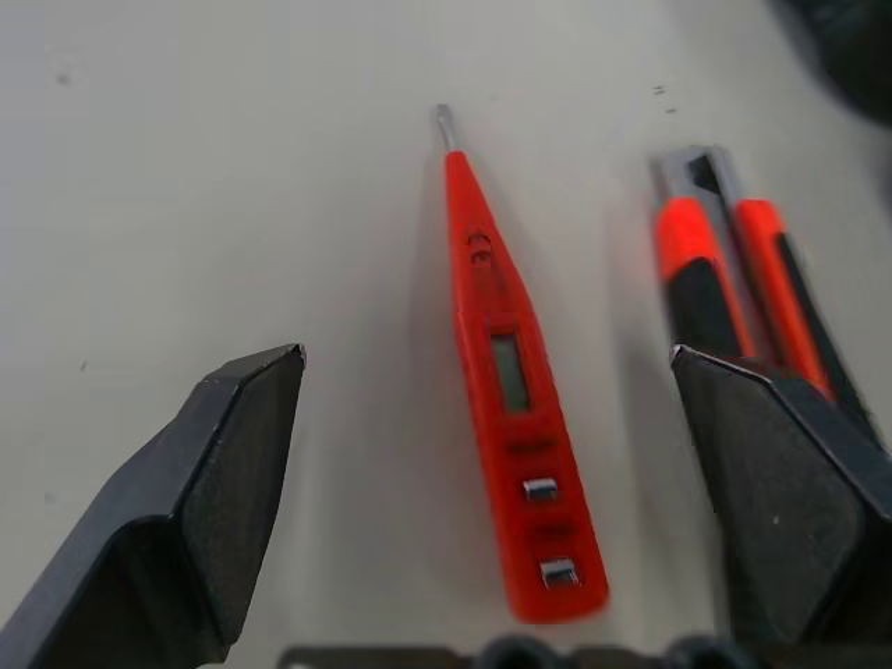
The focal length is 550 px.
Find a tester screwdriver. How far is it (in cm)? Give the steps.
Pixel: (513, 397)
Endpoints: (445, 160), (565, 620)
Size in pixels = √((565 - 445)² + (620 - 160)²) = 475 px
Actual size ≈ 9.7 cm
Distance = focal length × actual size / size in pixels = 550 × 9.7 / 475 = 11.2 cm
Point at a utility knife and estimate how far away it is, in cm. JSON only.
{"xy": [724, 279], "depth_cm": 11.6}
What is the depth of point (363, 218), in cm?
12.6
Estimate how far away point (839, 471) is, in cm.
6.2
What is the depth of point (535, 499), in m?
0.10
